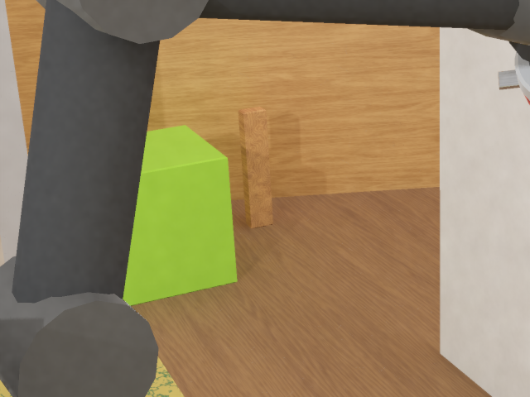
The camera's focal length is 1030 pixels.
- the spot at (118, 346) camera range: 0.714 m
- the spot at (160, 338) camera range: 2.746 m
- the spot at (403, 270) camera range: 3.053 m
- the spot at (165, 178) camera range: 2.857 m
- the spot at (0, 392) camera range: 0.972 m
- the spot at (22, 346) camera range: 0.686 m
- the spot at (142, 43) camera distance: 0.661 m
